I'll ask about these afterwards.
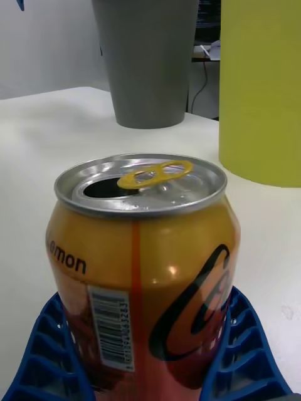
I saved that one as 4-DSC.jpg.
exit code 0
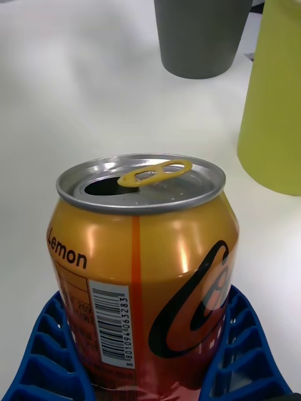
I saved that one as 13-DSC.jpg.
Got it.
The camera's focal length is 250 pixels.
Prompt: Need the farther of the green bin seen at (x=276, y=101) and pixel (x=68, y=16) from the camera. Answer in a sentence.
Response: Pixel (x=68, y=16) sits farther back.

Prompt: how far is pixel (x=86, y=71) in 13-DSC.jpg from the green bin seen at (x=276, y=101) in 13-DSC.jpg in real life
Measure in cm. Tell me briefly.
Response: Approximately 45.8 cm.

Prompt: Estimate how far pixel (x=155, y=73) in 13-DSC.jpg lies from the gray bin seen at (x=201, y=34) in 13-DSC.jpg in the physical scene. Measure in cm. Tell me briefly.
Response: 13.8 cm

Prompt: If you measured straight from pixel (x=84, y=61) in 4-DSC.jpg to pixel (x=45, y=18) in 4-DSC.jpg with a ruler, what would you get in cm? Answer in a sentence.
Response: It's about 30.7 cm.

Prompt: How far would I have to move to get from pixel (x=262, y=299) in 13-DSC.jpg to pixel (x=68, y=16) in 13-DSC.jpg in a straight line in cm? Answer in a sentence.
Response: They're about 86.7 cm apart.

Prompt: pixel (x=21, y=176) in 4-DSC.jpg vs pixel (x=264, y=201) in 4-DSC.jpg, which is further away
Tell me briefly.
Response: Pixel (x=21, y=176) in 4-DSC.jpg.

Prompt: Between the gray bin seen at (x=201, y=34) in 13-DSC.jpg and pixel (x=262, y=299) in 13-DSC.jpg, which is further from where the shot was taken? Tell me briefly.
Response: Probably the gray bin seen at (x=201, y=34) in 13-DSC.jpg.

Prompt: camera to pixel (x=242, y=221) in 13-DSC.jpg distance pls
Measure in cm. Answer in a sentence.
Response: Pixel (x=242, y=221) in 13-DSC.jpg sits about 34.9 cm away.

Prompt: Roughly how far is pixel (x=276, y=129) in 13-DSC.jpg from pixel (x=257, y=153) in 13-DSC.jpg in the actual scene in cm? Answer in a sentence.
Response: It comes to 5.8 cm.

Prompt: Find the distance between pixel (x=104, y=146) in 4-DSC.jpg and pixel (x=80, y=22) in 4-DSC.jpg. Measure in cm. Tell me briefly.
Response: Looks like 145.3 cm.

